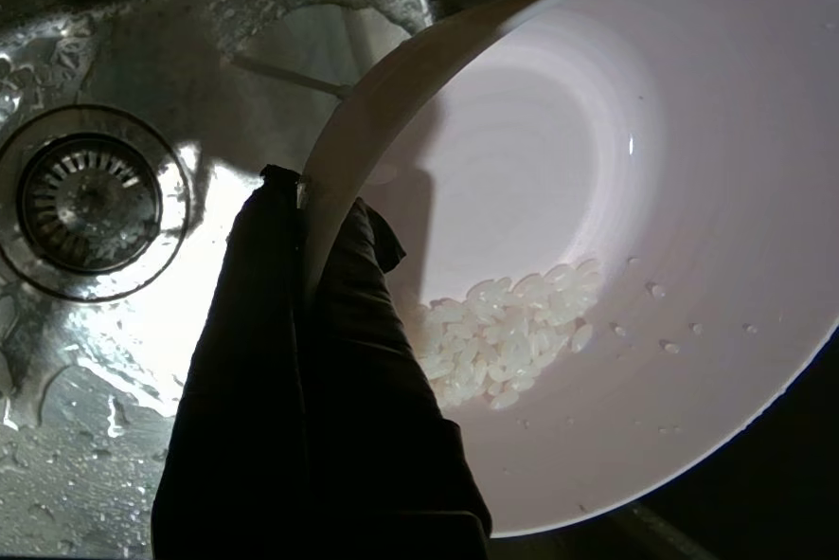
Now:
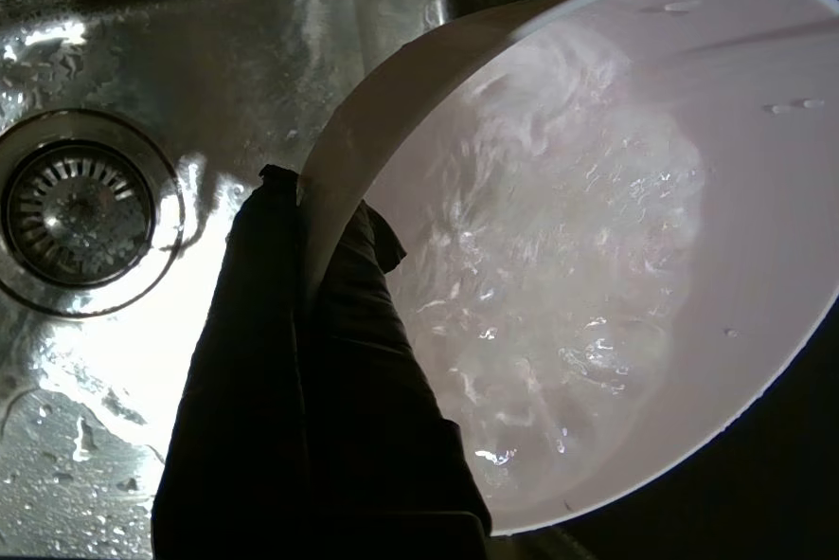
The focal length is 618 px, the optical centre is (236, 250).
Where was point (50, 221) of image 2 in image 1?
[64, 213]
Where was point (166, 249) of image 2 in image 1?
[174, 232]
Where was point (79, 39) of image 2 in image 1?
[72, 37]
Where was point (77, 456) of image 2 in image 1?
[111, 432]
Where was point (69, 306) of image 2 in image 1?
[89, 292]
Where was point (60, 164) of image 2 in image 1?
[67, 158]
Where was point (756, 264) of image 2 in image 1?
[696, 179]
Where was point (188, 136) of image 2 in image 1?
[186, 122]
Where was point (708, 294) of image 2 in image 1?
[658, 211]
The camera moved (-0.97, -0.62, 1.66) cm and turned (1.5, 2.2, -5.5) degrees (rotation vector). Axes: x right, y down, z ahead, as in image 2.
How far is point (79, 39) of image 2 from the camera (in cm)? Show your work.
Match in image 1: (72, 37)
Lens distortion: small
With the camera's turn undone = (72, 37) rotated by (-1.5, -2.2, 5.5) degrees = (69, 37)
Parallax in x = 69 - 79 = -10 px
Pixels from centre = 69 - 236 = -167 px
Depth = (focal length * move right - pixels from centre * move ahead) / parallax = (618 * (-0.97) - (-167) * 1.66) / (-10) = (-599.46 - (-277.22)) / (-10) = -322.24 / (-10) = 32.2 cm
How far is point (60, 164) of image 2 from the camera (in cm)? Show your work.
Match in image 1: (67, 158)
Lens distortion: small
With the camera's turn undone = (67, 158) rotated by (-1.5, -2.2, 5.5) degrees = (51, 157)
Parallax in x = 51 - 60 = -9 px, too small to triangulate
Depth by eye ≈ 34.4 cm
